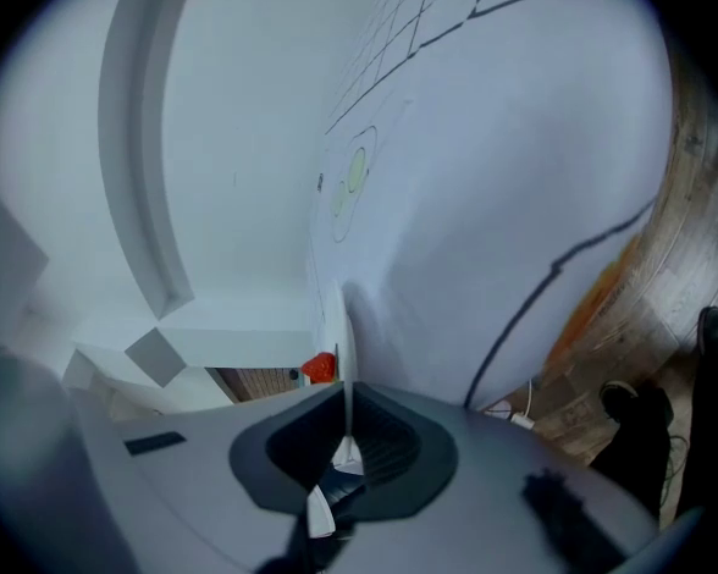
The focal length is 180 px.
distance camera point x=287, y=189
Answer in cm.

approximately 56.5cm

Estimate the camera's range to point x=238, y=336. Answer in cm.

approximately 75.3cm

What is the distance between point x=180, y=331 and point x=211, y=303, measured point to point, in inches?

approximately 8.4in

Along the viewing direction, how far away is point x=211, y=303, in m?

approximately 0.767m

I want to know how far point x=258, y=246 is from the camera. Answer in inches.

approximately 26.2in

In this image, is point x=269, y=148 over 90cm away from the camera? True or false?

false

